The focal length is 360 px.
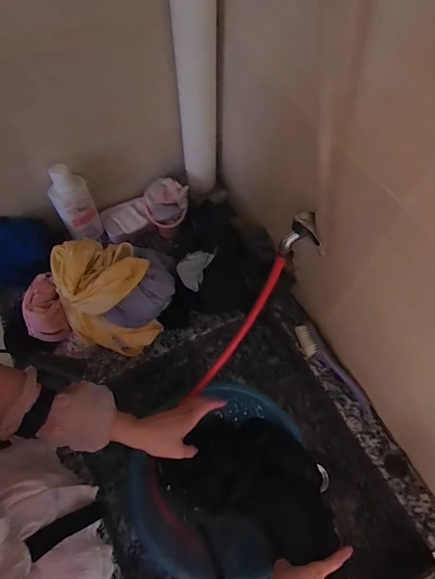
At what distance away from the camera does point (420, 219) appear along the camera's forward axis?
1.471 ft

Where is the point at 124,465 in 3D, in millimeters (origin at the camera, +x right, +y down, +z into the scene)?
(-206, 393, 798)

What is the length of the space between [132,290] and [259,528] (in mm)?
486

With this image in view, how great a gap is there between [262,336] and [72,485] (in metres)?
0.60

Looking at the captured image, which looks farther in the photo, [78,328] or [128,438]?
[78,328]

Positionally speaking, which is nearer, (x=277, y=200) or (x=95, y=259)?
(x=95, y=259)

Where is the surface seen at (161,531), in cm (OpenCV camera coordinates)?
(-11.3, 48.7, 72.1)

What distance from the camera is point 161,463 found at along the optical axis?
0.71 m

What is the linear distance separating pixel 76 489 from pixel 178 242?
1.819 feet

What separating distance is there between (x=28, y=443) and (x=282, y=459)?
451 millimetres

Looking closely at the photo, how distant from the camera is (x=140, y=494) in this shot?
76.8 cm

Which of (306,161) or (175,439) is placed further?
(306,161)

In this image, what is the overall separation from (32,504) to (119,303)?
30.8 centimetres

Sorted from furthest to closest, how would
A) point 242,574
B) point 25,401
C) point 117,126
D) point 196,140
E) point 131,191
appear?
point 131,191, point 196,140, point 117,126, point 242,574, point 25,401

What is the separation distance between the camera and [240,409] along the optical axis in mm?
758

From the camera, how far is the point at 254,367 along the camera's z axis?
3.068 ft

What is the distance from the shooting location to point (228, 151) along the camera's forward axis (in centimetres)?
82.3

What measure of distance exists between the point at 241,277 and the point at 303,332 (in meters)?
0.17

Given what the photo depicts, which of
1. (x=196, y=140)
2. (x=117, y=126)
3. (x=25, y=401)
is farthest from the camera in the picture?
(x=196, y=140)

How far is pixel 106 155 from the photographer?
76.6 centimetres

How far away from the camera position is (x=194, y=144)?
0.81m

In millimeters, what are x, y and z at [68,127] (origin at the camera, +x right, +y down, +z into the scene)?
(-283, -309, 680)

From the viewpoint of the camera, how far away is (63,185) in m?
0.71
